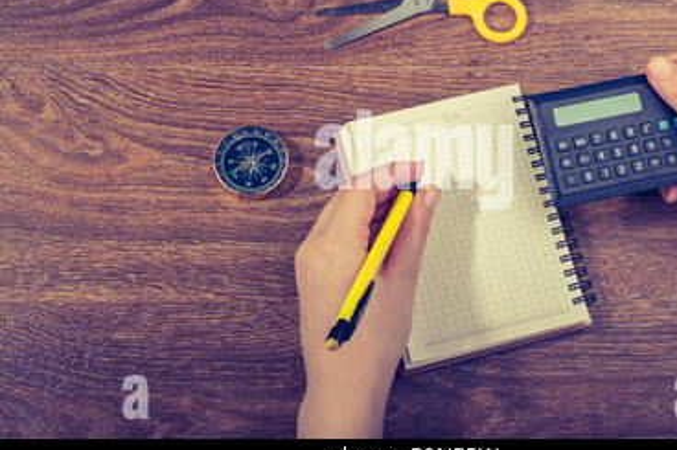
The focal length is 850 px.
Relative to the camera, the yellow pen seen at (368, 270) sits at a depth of 550 millimeters.
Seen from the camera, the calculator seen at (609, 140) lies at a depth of 620 millimeters.
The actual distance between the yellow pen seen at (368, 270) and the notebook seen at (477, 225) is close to 116 millimeters.
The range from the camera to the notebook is 634 millimeters.
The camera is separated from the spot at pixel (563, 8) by 661 millimeters.
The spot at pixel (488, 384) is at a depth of 625 millimeters.
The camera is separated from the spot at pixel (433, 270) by 628 millimeters.
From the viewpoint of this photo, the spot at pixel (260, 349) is 625 millimeters away.
